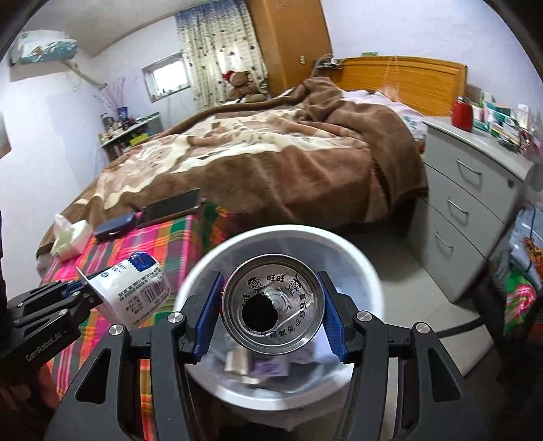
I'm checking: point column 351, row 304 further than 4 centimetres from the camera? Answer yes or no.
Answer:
Yes.
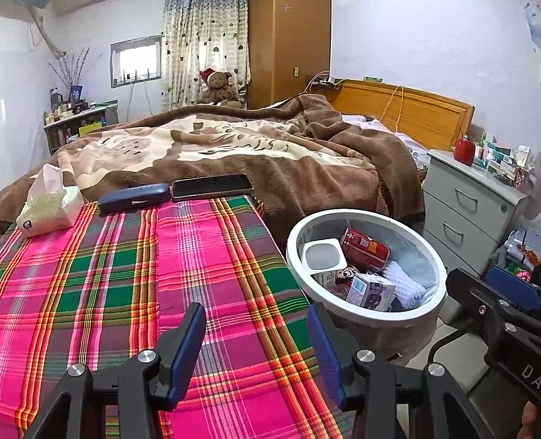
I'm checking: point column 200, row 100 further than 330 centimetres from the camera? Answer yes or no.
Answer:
No.
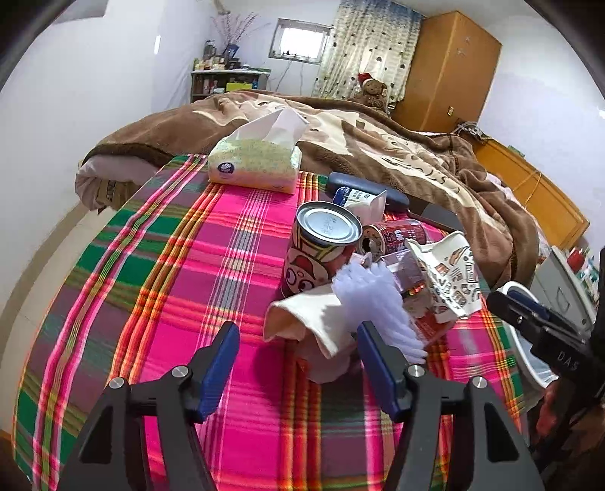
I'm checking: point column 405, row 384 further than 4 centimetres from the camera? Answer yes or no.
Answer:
Yes.
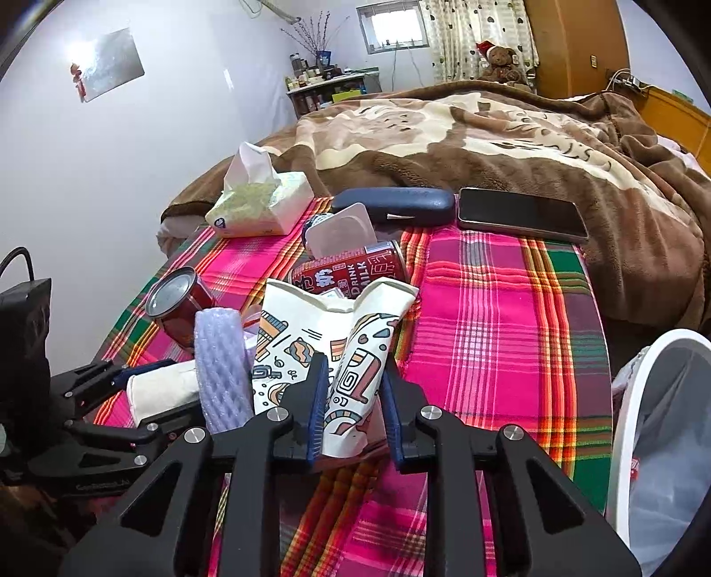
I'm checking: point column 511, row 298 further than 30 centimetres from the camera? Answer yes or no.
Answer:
No.
